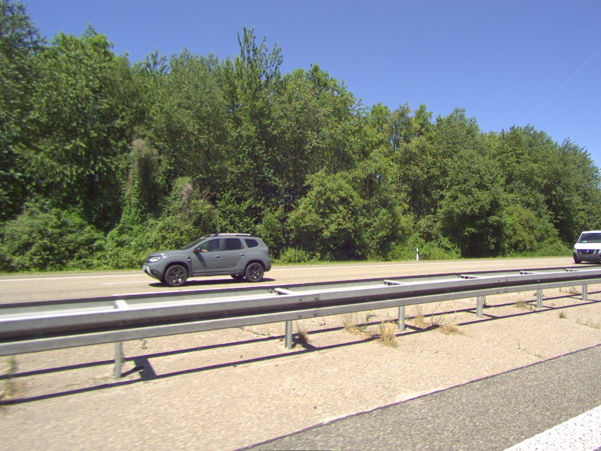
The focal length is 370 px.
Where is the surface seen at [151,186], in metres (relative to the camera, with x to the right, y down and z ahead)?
(-10.58, -2.63, 26.43)

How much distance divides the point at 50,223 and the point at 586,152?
72964mm

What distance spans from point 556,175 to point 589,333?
181 feet

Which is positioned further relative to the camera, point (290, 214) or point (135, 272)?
point (290, 214)

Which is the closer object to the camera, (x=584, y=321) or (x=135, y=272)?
(x=584, y=321)

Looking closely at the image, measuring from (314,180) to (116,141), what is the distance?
15068 mm

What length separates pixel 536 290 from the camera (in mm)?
7780

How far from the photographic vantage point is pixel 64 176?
23.2 metres

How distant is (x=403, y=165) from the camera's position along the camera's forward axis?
39932mm

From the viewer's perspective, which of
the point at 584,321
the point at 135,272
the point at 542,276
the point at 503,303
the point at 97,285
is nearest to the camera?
the point at 584,321

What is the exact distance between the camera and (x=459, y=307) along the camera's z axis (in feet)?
24.8

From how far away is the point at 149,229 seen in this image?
2508cm

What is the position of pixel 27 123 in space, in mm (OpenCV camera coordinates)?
(-17883, -6408, 24379)

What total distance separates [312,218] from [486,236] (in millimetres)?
22714

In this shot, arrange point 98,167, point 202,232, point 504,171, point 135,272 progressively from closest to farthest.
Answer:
point 135,272 → point 98,167 → point 202,232 → point 504,171

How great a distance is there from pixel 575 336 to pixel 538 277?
5.89 feet

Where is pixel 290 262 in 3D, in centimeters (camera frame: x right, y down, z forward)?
(-38, 132, 1373)

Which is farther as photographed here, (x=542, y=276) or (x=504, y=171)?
(x=504, y=171)

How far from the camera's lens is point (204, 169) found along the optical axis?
2898cm

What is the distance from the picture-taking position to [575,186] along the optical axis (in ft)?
186

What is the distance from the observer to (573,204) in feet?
168

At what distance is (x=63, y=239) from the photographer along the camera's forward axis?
2229 cm

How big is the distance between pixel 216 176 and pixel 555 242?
48933 millimetres
